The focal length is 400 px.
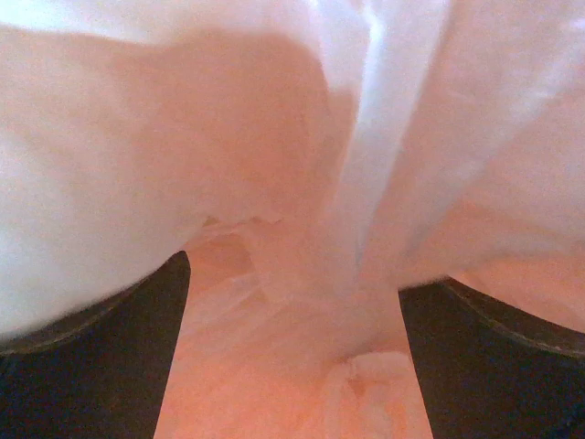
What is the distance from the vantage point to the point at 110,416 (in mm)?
86

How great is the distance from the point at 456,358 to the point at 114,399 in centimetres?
8.1

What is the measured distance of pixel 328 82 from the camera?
18.3cm

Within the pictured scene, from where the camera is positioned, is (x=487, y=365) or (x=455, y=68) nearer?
(x=487, y=365)

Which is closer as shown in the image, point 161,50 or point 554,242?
point 161,50

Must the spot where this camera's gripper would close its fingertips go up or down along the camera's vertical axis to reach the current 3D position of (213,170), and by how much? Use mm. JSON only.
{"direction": "up", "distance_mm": 42}

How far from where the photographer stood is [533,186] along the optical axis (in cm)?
20.8

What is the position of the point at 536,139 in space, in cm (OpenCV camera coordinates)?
(12.7, -4.2, 20.3)

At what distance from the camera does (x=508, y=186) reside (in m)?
0.208

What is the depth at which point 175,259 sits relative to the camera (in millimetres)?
139

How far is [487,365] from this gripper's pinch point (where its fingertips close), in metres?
0.081

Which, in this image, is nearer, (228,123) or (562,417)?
(562,417)

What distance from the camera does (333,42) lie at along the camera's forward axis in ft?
0.582

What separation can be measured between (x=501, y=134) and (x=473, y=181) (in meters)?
0.027

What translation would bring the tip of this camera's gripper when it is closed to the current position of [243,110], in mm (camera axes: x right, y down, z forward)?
(-24, -71, 45)

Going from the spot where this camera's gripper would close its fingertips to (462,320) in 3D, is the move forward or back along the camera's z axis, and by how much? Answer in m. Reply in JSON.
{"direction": "back", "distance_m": 0.057}

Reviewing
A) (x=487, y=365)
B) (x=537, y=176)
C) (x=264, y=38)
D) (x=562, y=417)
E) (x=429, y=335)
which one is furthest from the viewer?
(x=537, y=176)

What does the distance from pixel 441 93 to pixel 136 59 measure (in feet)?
0.485

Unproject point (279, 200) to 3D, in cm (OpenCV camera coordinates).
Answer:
(-0.7, -1.0, 20.9)

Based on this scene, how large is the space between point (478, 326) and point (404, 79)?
0.131m

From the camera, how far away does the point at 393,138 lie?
189mm

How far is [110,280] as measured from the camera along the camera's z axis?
222 millimetres

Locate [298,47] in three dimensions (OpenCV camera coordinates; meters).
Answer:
(0.003, -0.079, 0.180)

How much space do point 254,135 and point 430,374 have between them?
0.444 ft

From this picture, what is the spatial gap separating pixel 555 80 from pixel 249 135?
154mm

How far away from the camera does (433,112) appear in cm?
19.1

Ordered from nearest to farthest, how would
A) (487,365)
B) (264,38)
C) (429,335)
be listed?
1. (487,365)
2. (429,335)
3. (264,38)
